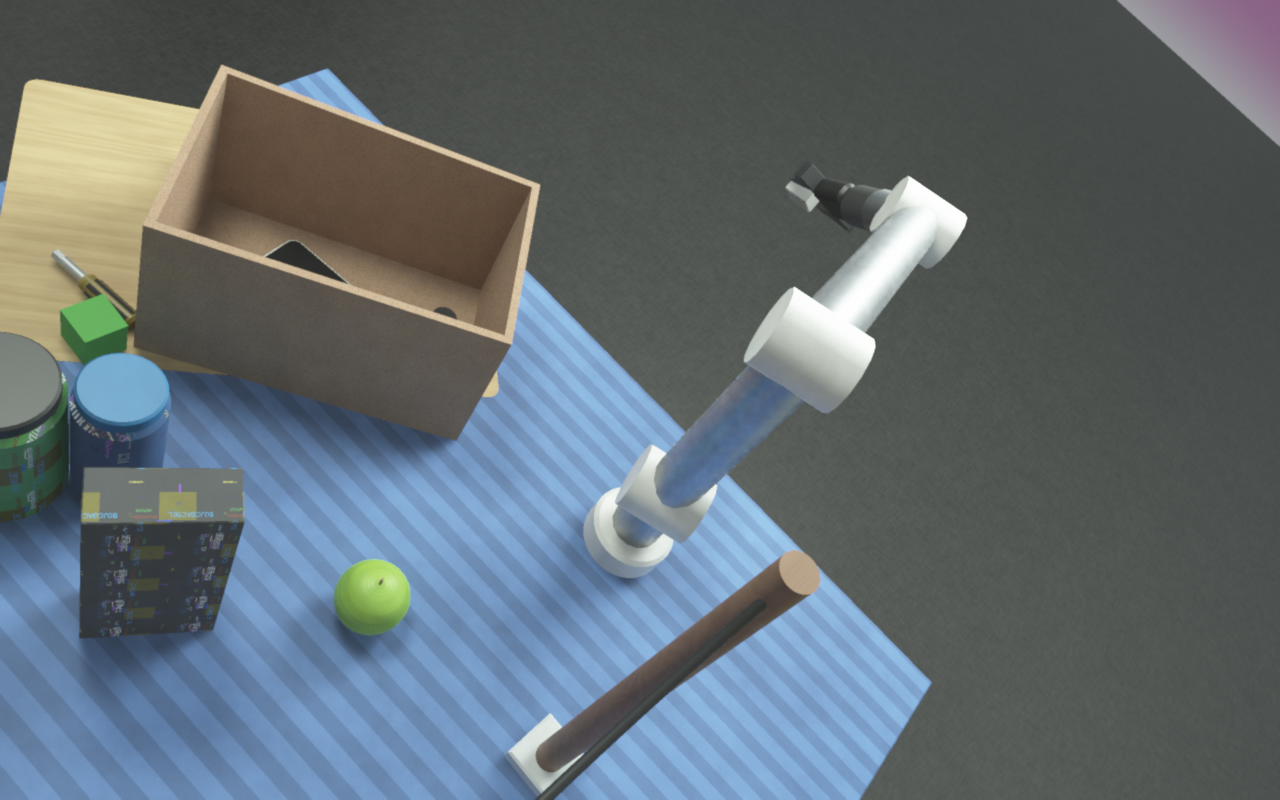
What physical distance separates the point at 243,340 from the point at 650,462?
0.373m

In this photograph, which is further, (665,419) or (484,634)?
(665,419)

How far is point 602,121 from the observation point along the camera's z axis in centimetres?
260.3

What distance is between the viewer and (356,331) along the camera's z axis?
0.885 m

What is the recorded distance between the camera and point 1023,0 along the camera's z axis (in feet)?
13.382

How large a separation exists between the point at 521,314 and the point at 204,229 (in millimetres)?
328

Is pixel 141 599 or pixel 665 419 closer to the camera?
pixel 141 599

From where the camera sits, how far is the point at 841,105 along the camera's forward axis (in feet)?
10.213

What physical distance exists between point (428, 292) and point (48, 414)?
1.414 ft

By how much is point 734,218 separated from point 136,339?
188.3cm

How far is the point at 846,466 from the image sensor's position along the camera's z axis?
2.328m

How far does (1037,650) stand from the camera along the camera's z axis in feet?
7.472

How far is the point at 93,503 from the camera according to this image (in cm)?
64.0

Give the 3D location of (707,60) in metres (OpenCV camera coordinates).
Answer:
(0.192, -0.964, 2.940)

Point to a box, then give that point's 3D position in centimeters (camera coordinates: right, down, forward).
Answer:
(156, 548), at (-31.7, 9.8, 68.0)

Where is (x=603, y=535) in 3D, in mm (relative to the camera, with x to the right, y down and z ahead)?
(-35, 129, 986)

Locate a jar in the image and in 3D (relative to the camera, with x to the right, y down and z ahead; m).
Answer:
(118, 415), at (-0.372, 0.011, 0.738)

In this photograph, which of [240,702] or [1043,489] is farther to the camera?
[1043,489]

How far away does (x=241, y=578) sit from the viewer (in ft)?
2.816
